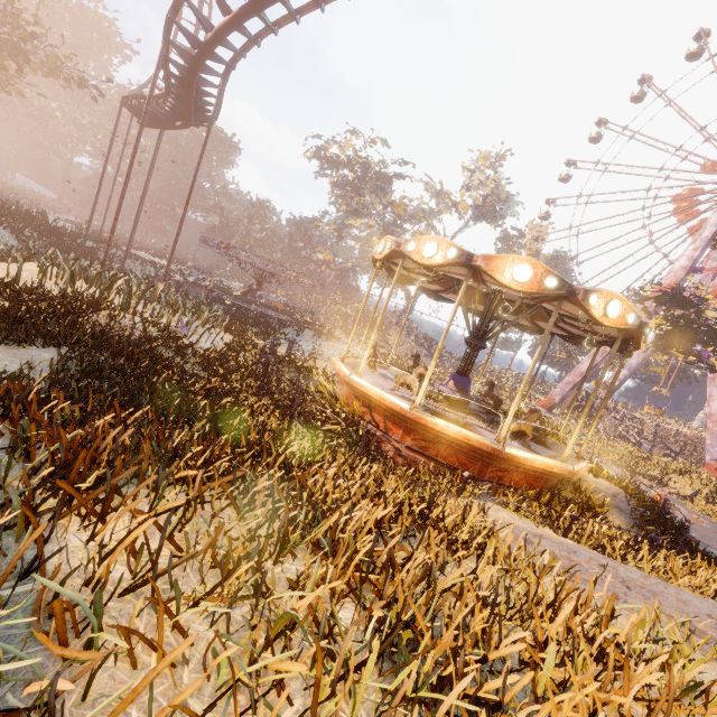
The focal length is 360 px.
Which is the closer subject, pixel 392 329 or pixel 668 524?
pixel 668 524

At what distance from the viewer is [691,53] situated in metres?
40.5

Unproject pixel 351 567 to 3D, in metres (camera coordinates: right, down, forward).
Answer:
(-0.05, 1.30, 2.23)

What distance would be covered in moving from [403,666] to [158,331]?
9.70m

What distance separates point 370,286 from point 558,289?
5286 mm

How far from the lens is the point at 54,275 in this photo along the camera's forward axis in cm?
1151

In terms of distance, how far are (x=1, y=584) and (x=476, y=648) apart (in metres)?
2.57

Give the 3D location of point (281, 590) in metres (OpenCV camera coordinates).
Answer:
(-0.47, 1.42, 2.19)

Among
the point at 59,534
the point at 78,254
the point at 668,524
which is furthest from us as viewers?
the point at 78,254

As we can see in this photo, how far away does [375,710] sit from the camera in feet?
5.45

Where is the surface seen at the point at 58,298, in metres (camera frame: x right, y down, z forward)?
(-6.84, -1.37, 8.19)

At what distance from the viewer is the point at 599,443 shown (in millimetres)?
28609

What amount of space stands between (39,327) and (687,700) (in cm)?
914

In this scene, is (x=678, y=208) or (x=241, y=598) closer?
(x=241, y=598)

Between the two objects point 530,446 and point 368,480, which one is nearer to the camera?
point 368,480

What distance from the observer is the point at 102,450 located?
8.84ft

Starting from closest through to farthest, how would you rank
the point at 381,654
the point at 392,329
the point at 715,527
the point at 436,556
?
the point at 381,654 < the point at 436,556 < the point at 715,527 < the point at 392,329

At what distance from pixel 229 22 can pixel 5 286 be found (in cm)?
995

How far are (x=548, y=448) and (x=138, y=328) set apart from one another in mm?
11861

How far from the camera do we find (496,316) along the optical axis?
14.6 m

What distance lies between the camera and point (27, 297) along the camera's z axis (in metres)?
8.10

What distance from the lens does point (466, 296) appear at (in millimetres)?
12852

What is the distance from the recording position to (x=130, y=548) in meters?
1.83
